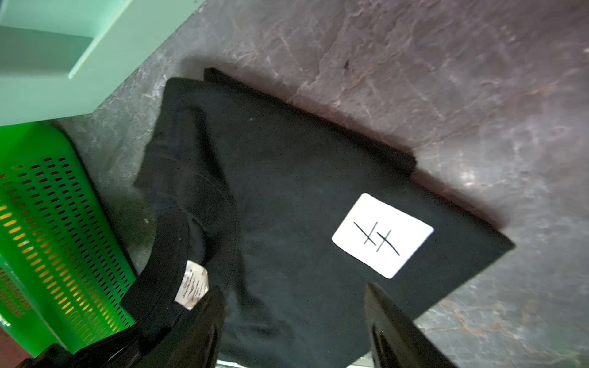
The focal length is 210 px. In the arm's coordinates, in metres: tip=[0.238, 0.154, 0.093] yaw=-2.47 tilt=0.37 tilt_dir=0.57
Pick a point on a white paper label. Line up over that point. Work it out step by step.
White paper label: at (379, 234)
Spot straight below the gripper: (324, 218)
Offset right in the picture ≈ 0.038 m
Offset up in the picture ≈ -0.006 m
Picture right, in the arm's axes = (cos(yaw), sin(yaw)) = (cos(-2.47), sin(-2.47)) = (-0.783, -0.622)
Picture up, in the arm's axes = (-sin(yaw), cos(yaw)) = (0.622, -0.783)
Move = offset right * picture right + offset up * picture up = 0.038 * (-0.783, -0.622) + (-0.006) * (0.622, -0.783) = (-0.033, -0.019) m
Target = tip + move = (0.238, 0.154) + (-0.033, -0.019) = (0.205, 0.135) m
Length of the move = sqrt((-0.033)^2 + (-0.019)^2) = 0.038 m
Lined up before the move (within 0.02 m)? 0.038 >= 0.02, so no
